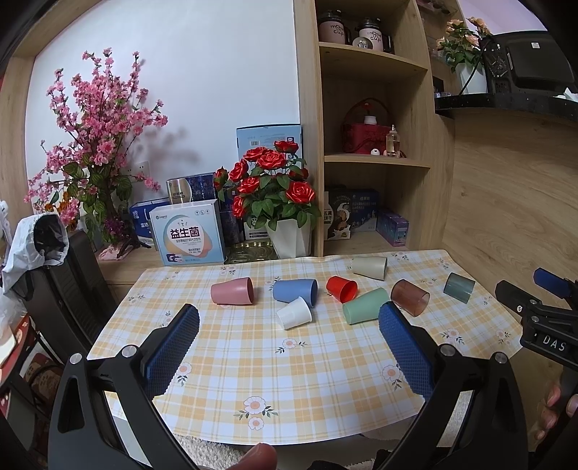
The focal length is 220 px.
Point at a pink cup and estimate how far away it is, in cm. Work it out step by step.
Location: (237, 291)
Edge pixels: (230, 280), (233, 305)
Span in pixels = √((233 - 230)² + (305 - 280)²) = 25 px
Physical span ≈ 6.6 cm
Distance from the camera = focal length × physical span / span in pixels = 220 × 6.6 / 25 = 58.1 cm
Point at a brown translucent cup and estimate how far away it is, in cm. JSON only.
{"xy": [408, 296], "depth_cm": 48.3}
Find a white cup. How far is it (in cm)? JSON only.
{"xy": [296, 313], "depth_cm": 47.1}
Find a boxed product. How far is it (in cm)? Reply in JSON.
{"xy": [187, 229], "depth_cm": 77.1}
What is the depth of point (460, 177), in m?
0.617
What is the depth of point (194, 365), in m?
0.384
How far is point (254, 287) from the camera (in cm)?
64.1
